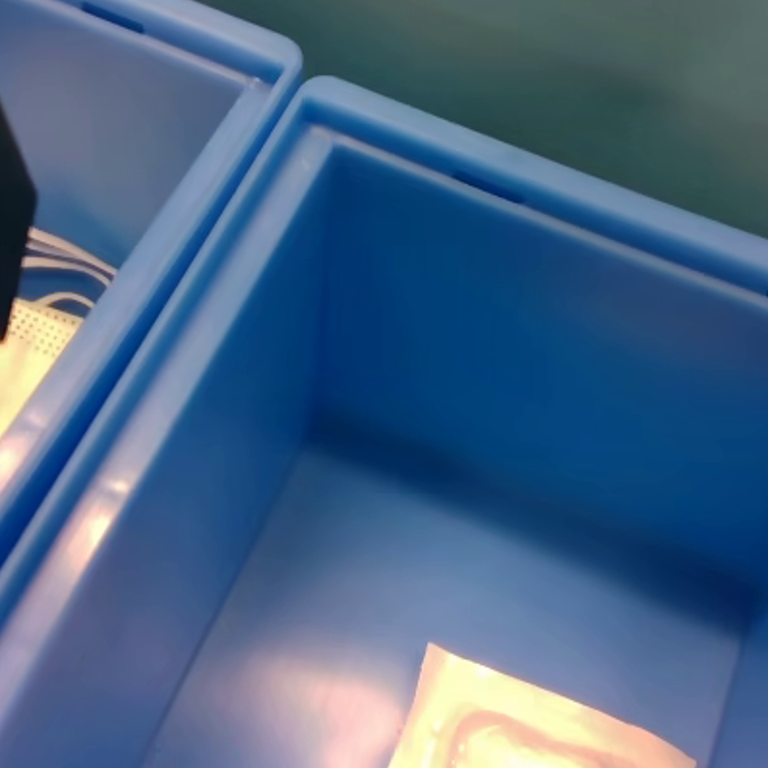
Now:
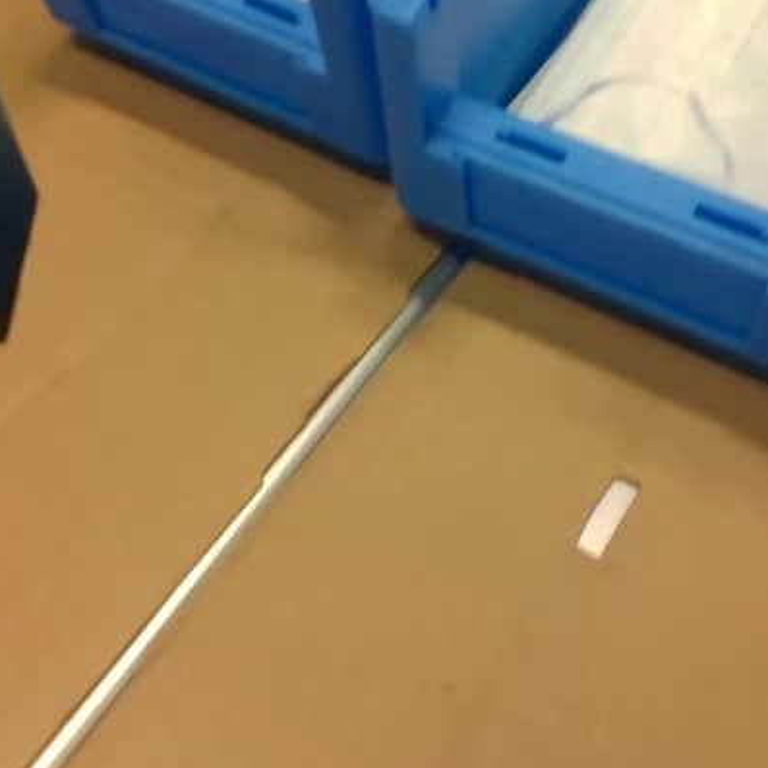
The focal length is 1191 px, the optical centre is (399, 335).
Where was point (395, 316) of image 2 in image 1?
out of view
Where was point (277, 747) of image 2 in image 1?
out of view
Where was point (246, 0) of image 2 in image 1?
out of view
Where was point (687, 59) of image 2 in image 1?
out of view
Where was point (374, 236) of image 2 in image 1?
out of view
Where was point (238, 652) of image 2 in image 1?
out of view
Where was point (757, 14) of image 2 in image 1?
out of view
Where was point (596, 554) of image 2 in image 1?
out of view
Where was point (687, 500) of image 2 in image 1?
out of view
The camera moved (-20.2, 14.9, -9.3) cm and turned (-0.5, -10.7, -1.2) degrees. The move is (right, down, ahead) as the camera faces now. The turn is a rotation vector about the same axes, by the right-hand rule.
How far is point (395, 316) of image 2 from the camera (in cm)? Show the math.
In image 1: out of view, so can't triangulate
Depth ≈ 36.7 cm
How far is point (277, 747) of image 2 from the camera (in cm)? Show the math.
In image 1: out of view, so can't triangulate
Depth ≈ 28.9 cm
